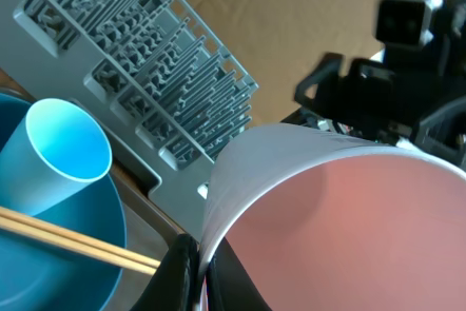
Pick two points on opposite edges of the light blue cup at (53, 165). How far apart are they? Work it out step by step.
Physical size: about 6.5 cm
Edge pixels: (11, 137), (84, 186)
Apparent size = sqrt((84 - 11)^2 + (186 - 137)^2) = 88 px
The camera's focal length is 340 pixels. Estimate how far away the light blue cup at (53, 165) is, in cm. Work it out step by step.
Distance = focal length * physical size / apparent size = 340 * 6.5 / 88 = 25.1 cm
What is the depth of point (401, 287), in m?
0.11
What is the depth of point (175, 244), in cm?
8.6
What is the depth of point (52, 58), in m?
0.36
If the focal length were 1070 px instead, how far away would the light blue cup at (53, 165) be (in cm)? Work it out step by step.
Distance = focal length * physical size / apparent size = 1070 * 6.5 / 88 = 79.0 cm
